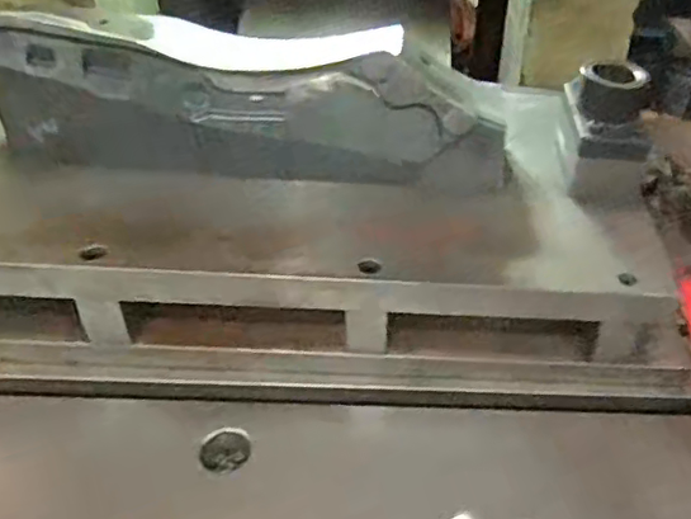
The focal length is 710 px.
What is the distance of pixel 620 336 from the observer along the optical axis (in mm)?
674

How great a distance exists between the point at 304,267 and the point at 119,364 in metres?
0.201

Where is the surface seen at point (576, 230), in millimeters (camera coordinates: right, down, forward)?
(236, -30, 692)

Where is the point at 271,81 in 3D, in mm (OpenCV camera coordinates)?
(-70, -180, 730)

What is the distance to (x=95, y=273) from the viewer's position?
0.694 metres

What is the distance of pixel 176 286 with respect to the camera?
693 millimetres

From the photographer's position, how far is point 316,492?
2.241 ft

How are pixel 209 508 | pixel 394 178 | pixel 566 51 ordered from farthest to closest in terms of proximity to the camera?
pixel 566 51, pixel 394 178, pixel 209 508

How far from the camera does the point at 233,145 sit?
0.749 meters

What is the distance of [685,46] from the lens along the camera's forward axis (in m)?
2.554

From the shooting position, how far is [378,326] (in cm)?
68.9

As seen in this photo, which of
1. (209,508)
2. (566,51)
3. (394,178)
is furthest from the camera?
(566,51)

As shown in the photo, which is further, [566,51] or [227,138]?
[566,51]

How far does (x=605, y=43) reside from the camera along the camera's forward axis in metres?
1.071

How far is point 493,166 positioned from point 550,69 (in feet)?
1.488

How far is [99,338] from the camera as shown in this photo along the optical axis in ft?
2.361

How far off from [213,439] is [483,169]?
14.72 inches

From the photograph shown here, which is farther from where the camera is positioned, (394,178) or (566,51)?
(566,51)

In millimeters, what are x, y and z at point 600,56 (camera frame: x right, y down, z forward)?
(412, -329, 1082)

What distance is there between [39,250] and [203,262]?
5.73 inches

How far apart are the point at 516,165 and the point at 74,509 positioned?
0.551m

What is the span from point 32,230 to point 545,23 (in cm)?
78.5
